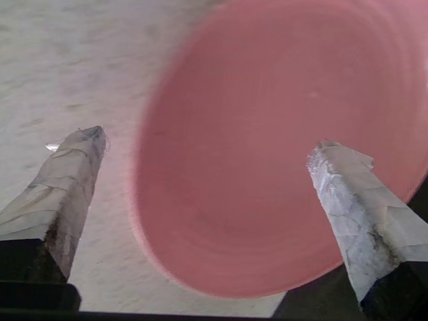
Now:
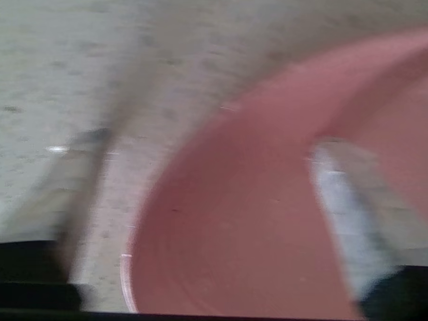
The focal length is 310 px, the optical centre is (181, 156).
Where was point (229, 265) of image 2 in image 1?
[208, 178]
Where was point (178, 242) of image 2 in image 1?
[167, 157]
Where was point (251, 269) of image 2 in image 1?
[226, 180]
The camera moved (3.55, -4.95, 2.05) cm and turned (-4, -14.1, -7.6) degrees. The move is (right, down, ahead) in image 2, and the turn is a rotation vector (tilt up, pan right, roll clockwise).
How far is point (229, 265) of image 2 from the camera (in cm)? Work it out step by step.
Match in image 1: (208, 178)
Lens distortion: small
Corrected for the turn = (208, 178) rotated by (4, 14.1, 7.6) degrees = (286, 166)
Shift in y = 166 - 265 = -99 px
Pixels from centre = 166 - 156 = 10 px
Depth = (focal length * move down - pixels from centre * move ahead) / shift = (310 * (-4.95) - 10 * 2.05) / (-99) = (-1534.5 - 20.5) / (-99) = -1555 / (-99) = 15.7 cm
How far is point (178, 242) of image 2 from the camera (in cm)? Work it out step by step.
Match in image 1: (167, 157)
Lens distortion: small
Corrected for the turn = (167, 157) rotated by (4, 14.1, 7.6) degrees = (245, 138)
Shift in y = 138 - 242 = -104 px
Pixels from centre = 138 - 156 = -18 px
Depth = (focal length * move down - pixels from centre * move ahead) / shift = (310 * (-4.95) - (-18) * 2.05) / (-104) = (-1534.5 - (-36.9)) / (-104) = -1497.6 / (-104) = 14.4 cm
